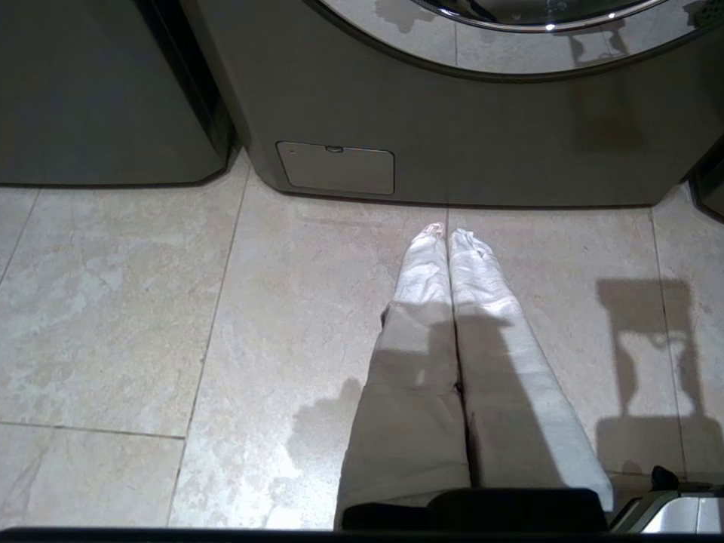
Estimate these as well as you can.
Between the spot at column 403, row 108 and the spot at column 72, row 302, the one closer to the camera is the spot at column 403, row 108.
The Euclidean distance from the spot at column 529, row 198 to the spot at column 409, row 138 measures 227 millimeters.
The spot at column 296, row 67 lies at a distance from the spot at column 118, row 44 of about 196 millimeters.
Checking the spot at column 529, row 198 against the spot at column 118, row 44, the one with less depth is the spot at column 118, row 44.
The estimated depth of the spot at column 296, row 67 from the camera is 539 millimeters.
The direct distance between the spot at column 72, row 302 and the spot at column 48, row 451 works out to 208 millimeters.
